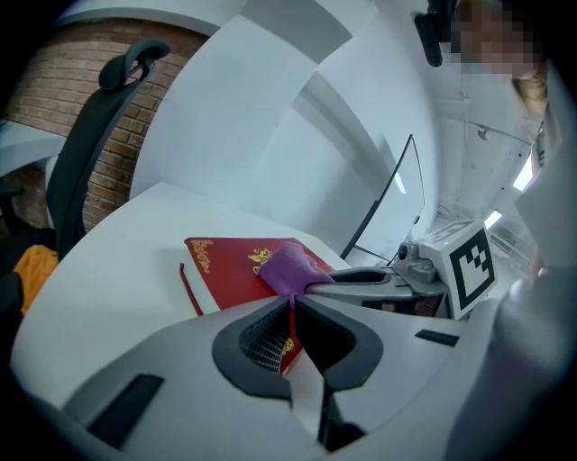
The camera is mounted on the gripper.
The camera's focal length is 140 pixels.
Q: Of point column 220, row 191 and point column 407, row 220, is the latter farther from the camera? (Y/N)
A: Y
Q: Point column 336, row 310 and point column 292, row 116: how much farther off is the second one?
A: 50.8 cm
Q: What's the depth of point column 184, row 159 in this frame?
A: 35.8 cm
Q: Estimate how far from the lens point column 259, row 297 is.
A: 12.9 cm
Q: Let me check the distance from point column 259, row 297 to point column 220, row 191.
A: 45.2 cm
